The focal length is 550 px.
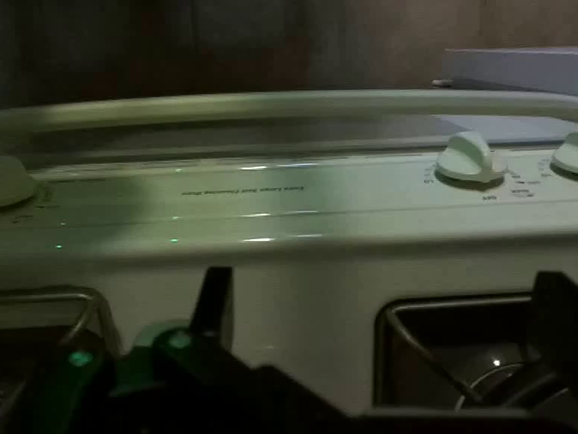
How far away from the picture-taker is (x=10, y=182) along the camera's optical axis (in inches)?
15.55

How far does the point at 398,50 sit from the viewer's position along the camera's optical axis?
3.621ft

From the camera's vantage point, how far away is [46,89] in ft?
3.471

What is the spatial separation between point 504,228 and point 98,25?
3.007 feet

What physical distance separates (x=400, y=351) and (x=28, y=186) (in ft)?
0.952

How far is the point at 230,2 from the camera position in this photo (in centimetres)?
104.6

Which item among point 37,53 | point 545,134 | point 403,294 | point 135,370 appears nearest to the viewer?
point 135,370

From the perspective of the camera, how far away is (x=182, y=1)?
3.400 feet

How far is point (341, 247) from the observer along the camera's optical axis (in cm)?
34.8

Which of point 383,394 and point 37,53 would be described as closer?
point 383,394

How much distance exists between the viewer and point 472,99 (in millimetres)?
465

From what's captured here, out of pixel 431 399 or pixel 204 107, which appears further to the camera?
pixel 204 107

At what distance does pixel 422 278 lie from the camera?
0.358m

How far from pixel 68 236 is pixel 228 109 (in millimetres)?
178

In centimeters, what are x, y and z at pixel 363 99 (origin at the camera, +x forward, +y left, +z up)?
(46.5, -6.2, 9.8)

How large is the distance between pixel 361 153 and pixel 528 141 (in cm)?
13.5

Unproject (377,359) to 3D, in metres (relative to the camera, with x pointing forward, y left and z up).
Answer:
(0.372, -0.060, -0.097)

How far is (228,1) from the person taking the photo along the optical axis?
104.5 cm

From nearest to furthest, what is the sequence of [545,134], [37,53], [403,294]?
[403,294] < [545,134] < [37,53]

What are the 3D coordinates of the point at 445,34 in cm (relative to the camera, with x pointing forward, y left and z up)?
(110.6, -30.7, 35.9)

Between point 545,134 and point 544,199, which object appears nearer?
point 544,199

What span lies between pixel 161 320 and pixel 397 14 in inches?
35.93

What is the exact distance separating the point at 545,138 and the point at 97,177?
362 millimetres
